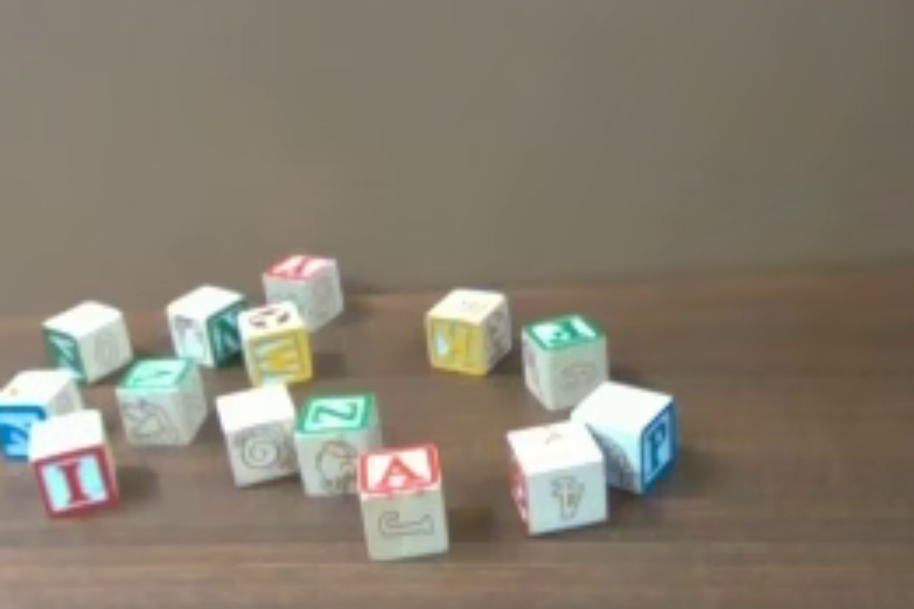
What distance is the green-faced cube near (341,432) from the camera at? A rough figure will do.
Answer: about 18 inches
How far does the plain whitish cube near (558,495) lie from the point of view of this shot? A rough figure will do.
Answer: about 17 inches
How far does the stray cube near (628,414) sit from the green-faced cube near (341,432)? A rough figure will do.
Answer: about 4 inches
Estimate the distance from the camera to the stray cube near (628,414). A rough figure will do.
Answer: about 17 inches
